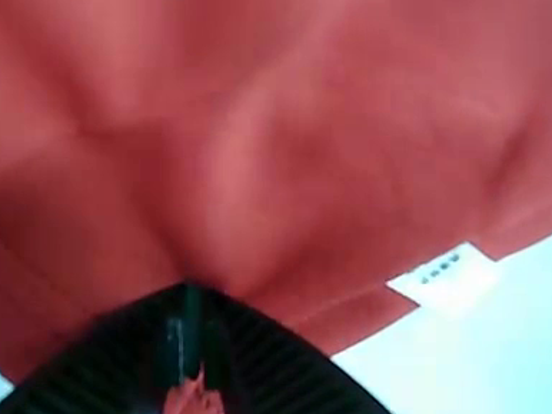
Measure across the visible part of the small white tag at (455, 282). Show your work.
Actual size: about 1.5 cm
Edges: (416, 303), (493, 262)
Size in pixels = sqrt((493 - 416)^2 + (303 - 262)^2) = 87 px
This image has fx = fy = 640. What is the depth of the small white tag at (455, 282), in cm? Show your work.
Distance = focal length * actual size / size in pixels = 640 * 1.5 / 87 = 11.0 cm
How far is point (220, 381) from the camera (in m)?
0.11
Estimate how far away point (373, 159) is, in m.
0.12
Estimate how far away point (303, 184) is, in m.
0.12
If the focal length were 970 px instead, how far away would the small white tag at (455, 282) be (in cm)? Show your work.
Distance = focal length * actual size / size in pixels = 970 * 1.5 / 87 = 16.7 cm
